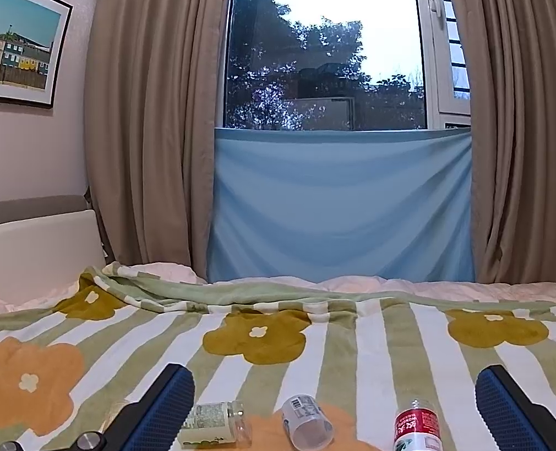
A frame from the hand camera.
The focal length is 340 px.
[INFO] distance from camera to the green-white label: 40.2 centimetres
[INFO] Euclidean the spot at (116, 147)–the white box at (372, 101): white box not found
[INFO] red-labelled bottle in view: YES
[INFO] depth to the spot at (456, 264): 124.1 centimetres
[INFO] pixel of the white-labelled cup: (307, 423)
